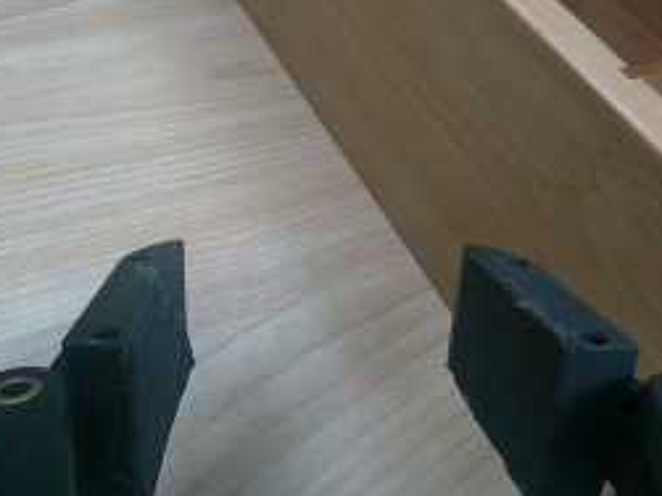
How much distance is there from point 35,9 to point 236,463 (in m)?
0.175

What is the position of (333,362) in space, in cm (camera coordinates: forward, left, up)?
(14.7, 0.0, -3.0)

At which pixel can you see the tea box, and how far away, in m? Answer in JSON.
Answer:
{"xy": [505, 125], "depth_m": 0.132}

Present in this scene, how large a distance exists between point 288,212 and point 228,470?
0.078 meters

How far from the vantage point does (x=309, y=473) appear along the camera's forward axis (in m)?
0.130

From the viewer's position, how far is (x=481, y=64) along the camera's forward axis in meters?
0.133

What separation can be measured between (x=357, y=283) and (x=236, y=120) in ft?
0.231

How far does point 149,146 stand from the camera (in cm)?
17.4

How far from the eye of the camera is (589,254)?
4.81 inches

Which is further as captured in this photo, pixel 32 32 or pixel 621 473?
pixel 32 32

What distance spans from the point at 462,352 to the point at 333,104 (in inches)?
4.37

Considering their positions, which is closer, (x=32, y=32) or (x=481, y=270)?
(x=481, y=270)

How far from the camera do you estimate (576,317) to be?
3.16 inches

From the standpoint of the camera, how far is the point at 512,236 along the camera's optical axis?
0.139 m

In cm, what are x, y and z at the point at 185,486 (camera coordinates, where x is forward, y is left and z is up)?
(12.1, 3.2, -5.2)

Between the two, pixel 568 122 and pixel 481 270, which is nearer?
pixel 481 270

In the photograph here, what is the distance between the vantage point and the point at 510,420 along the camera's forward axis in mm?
87

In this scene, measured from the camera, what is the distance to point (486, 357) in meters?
0.094
